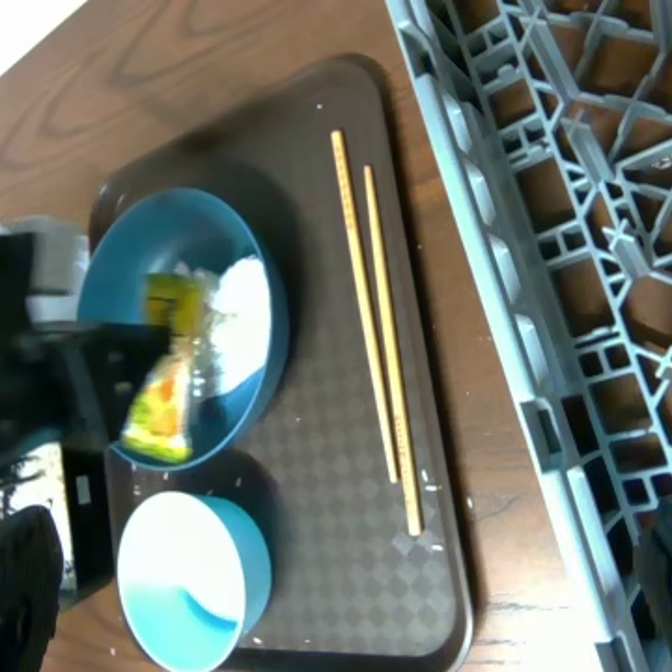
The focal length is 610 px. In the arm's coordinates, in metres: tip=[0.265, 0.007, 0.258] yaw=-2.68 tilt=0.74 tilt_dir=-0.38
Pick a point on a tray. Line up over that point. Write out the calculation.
Tray: at (370, 605)
Where the gripper would land: (585, 452)
Gap right in the picture: about -0.141 m
Gap up in the picture: about -0.109 m
Picture right, in the arm's axes = (cos(yaw), sin(yaw)) = (cos(-2.68), sin(-2.68)) = (-0.895, -0.445)
Picture up, in the arm's axes = (-sin(yaw), cos(yaw)) = (0.445, -0.895)
Move = gap right * picture right + gap up * picture up = -0.141 * (-0.895, -0.445) + (-0.109) * (0.445, -0.895) = (0.078, 0.160) m
Target = tip + move = (0.265, 0.007) + (0.078, 0.160) = (0.343, 0.167) m
Distance to move = sqrt(0.078^2 + 0.160^2) = 0.178 m
Lined up before moving (within 0.02 m)? 0.178 >= 0.02, so no
